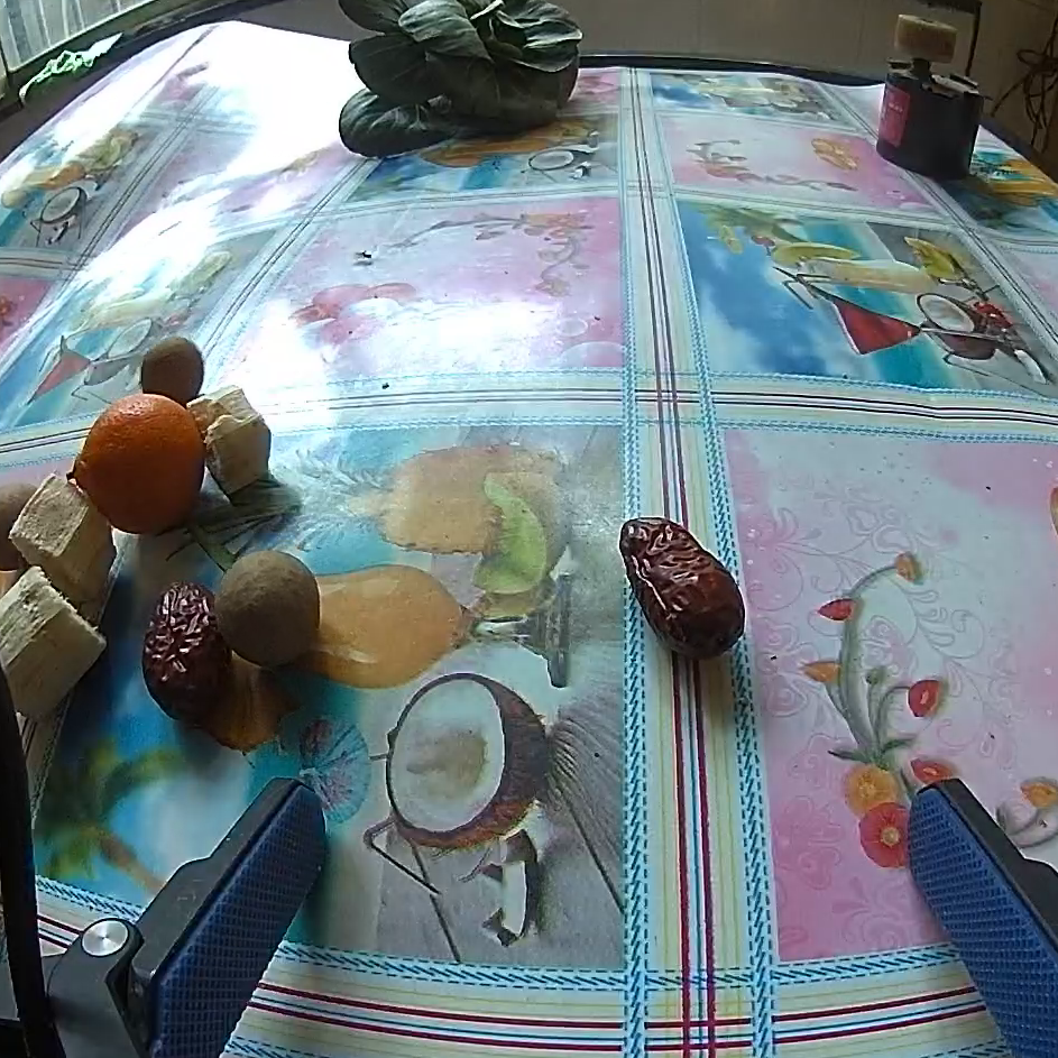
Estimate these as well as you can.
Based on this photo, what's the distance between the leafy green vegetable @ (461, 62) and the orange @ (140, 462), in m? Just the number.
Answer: 0.305
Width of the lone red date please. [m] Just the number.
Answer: 0.017
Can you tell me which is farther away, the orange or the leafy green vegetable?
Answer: leafy green vegetable
